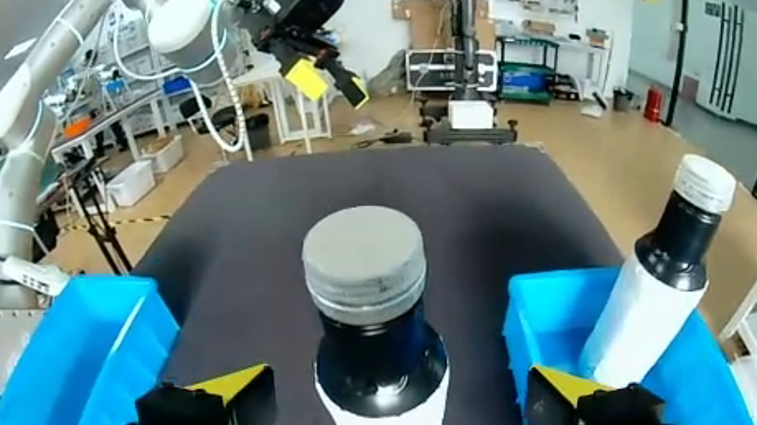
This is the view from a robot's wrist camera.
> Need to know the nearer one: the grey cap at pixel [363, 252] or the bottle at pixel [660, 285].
The grey cap, it seems.
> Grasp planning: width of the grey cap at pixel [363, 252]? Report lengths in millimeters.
38 mm
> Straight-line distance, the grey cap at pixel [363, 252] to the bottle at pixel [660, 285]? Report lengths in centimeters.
Roughly 18.2 cm in a straight line.
